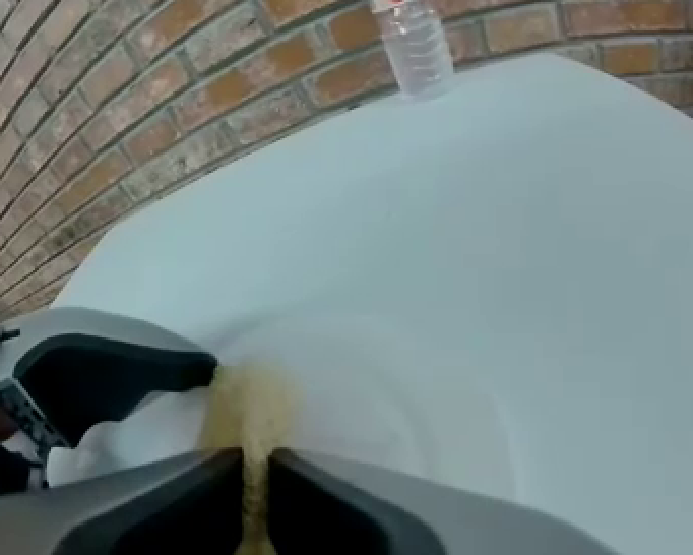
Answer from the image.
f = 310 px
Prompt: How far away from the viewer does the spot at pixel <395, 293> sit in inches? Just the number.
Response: 6.5

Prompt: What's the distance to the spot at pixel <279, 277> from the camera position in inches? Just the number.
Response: 8.1

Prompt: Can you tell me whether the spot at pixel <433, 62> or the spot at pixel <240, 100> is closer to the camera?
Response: spot at pixel <433, 62>

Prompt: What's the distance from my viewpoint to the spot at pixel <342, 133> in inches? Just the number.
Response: 14.1

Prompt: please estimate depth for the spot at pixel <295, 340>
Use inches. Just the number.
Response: 6.4

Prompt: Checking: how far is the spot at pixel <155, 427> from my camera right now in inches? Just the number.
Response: 5.3

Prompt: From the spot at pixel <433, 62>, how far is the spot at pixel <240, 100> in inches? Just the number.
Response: 10.0

